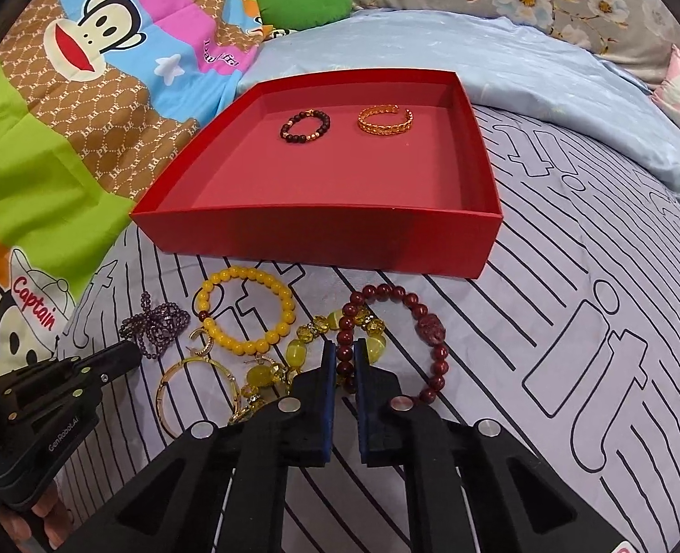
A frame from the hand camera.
Question: Find the distance between the spot at pixel (211, 83) and the camera. (in mm) Roughly is fine. Answer in a sentence.
Answer: In this image, the depth of the spot at pixel (211, 83) is roughly 355 millimeters.

Question: Distance of the spot at pixel (445, 452) from the lens? (in mm) Roughly is fine. Answer in a sentence.
Answer: The distance from the camera to the spot at pixel (445, 452) is 56 millimeters.

Question: I want to know how far the spot at pixel (362, 189) is from the camera. (in mm) Roughly is fine. Answer in a sentence.
Answer: In camera coordinates, the spot at pixel (362, 189) has a depth of 205 millimeters.

Question: Identify whichever of the spot at pixel (160, 248) and the spot at pixel (304, 456) lies farther from the camera. Answer in a sentence.
Answer: Measured from the camera, the farther of the spot at pixel (160, 248) and the spot at pixel (304, 456) is the spot at pixel (160, 248).

Question: I'd like the distance from the camera to the spot at pixel (440, 122). (in mm) Roughly is fine. Answer in a sentence.
Answer: The spot at pixel (440, 122) lies at roughly 249 millimeters from the camera.

